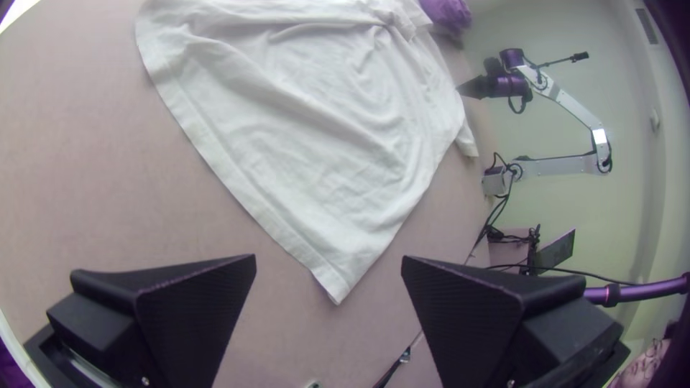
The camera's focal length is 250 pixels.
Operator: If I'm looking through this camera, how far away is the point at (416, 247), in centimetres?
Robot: Its depth is about 37.1cm.
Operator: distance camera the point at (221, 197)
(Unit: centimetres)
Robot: 21.7cm from the camera.
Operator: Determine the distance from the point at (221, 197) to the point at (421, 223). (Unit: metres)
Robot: 0.304m or so.
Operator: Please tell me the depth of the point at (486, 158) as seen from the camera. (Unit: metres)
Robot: Close to 0.614m.
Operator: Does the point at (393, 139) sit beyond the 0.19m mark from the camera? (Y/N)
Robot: Y
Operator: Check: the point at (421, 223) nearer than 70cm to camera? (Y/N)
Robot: Y
